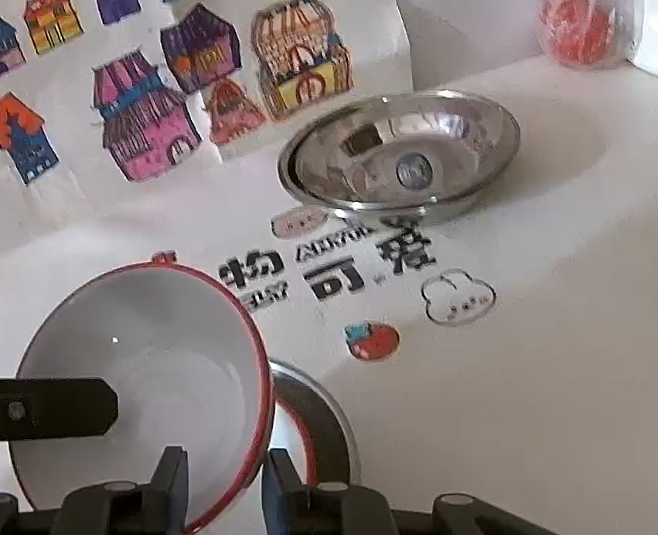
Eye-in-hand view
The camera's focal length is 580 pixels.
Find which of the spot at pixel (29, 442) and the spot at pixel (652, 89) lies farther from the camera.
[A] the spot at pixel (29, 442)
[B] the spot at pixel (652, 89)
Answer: B
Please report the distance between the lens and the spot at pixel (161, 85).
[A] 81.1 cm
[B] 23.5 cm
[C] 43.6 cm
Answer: C
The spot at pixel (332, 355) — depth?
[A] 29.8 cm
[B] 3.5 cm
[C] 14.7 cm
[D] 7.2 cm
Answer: A
